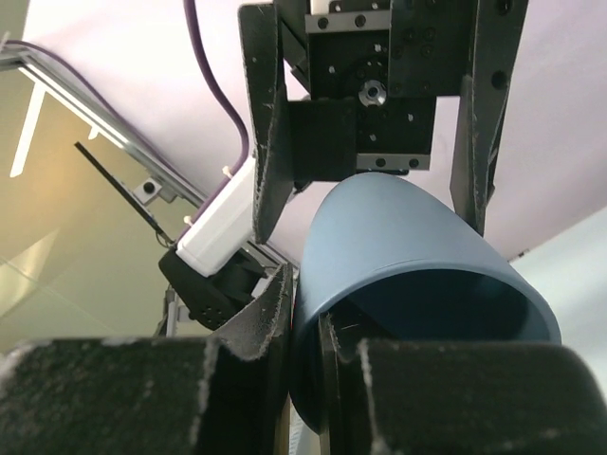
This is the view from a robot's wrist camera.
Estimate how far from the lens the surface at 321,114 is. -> 21.3 centimeters.
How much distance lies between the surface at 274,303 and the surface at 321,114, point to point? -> 14.1 centimeters.
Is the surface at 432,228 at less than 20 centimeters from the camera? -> Yes.
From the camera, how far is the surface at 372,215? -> 12.7 centimeters.
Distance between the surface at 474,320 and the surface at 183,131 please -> 70.5 centimeters.
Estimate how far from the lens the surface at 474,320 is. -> 13.9 centimeters.
